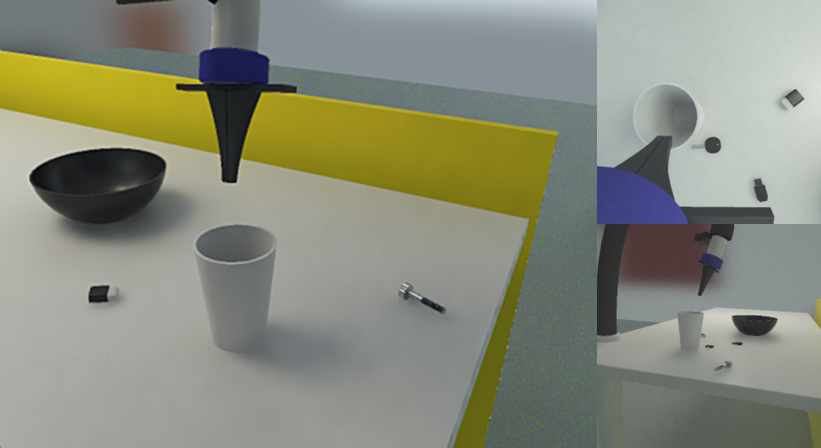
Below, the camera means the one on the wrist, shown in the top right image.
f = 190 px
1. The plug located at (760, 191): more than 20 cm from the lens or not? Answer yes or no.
yes
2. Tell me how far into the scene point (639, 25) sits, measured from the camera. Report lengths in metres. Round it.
0.35 m
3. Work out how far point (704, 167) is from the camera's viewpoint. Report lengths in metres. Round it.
0.33 m
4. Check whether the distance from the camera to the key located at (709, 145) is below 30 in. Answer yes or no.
yes
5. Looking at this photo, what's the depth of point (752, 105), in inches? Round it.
12 in
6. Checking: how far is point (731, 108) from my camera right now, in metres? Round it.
0.32 m
